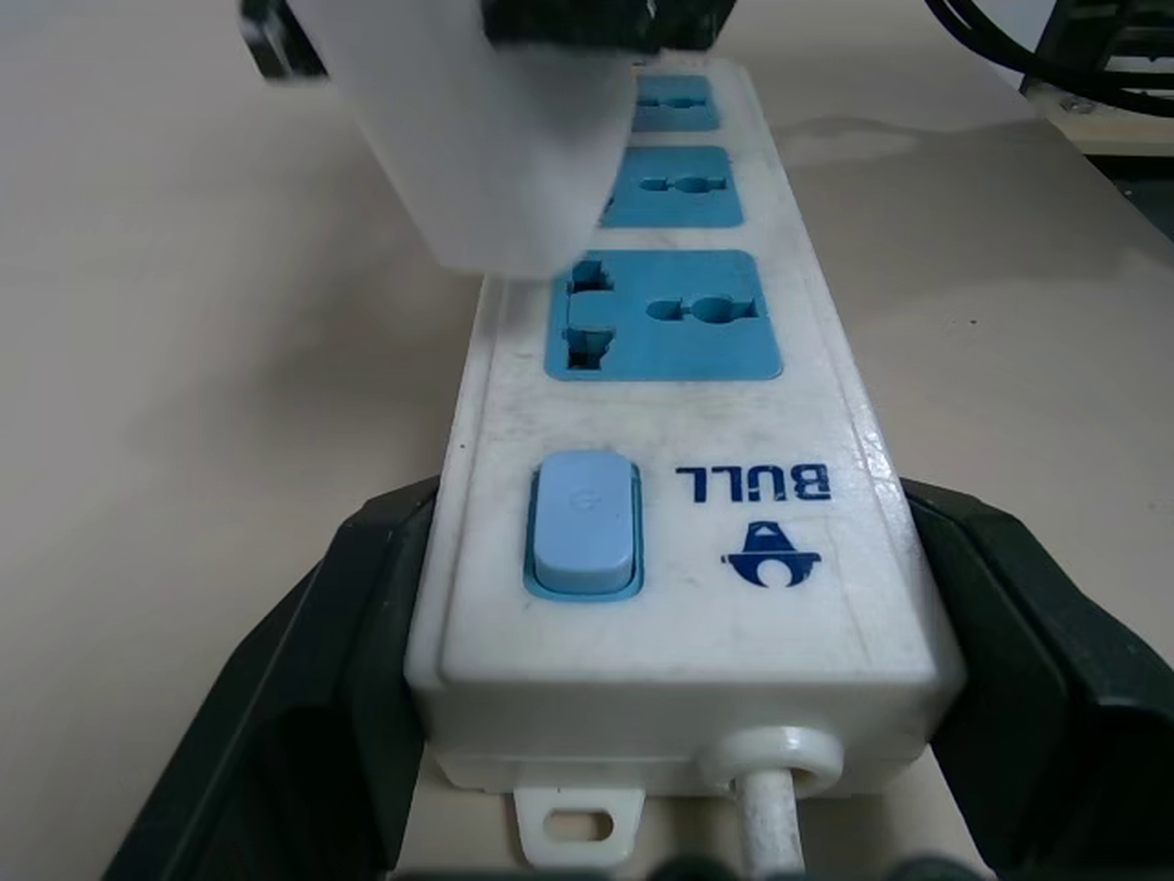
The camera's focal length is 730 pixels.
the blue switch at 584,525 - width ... 0.5 inches
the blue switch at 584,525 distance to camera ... 3.1 inches
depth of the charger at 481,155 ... 2.7 inches
